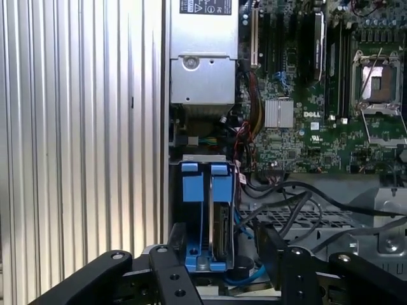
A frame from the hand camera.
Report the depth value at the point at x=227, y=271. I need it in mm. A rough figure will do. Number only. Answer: 265
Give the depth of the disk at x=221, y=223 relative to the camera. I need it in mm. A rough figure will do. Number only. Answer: 265
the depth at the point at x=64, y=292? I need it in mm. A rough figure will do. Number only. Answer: 83
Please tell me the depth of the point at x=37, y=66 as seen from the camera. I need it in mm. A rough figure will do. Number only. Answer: 398
